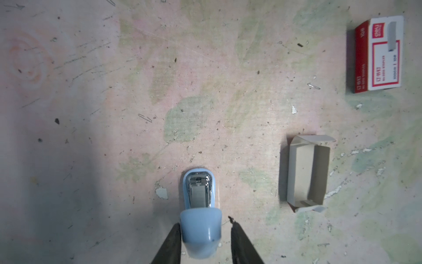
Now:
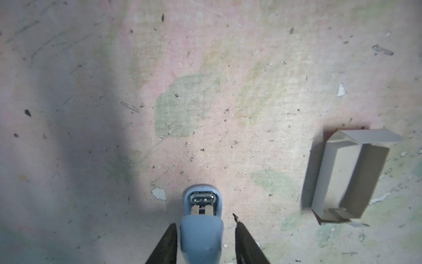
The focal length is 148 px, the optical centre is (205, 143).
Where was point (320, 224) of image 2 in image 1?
[294, 212]
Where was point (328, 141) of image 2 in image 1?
[291, 144]
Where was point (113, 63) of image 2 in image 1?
[137, 86]
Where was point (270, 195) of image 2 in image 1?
[254, 190]
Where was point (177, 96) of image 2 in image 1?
[182, 110]
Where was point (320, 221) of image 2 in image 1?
[294, 209]
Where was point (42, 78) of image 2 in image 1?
[77, 95]
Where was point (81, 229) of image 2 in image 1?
[80, 234]
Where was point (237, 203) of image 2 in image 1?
[228, 200]
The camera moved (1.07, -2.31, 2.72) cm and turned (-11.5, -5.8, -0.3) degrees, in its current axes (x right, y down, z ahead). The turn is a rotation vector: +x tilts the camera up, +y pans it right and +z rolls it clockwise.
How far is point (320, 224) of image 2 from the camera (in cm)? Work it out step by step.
Match in image 1: (294, 212)
Lens distortion: small, but non-square pixels can throw off triangulation
Estimated depth ≈ 10.8 cm
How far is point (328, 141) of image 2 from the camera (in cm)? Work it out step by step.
Match in image 1: (291, 144)
Lens distortion: small
Corrected for the turn = (291, 144) rotated by (11.5, 5.8, 0.3) degrees = (314, 113)
Parallax in y = 113 - 141 = -28 px
Pixels from centre = 113 - 143 = -30 px
Depth = (focal length · move down - pixels from centre · move ahead) / parallax = (148 · (-2.31) - (-30) · 2.72) / (-28) = (-341.88 - (-81.6)) / (-28) = -260.28 / (-28) = 9.3 cm
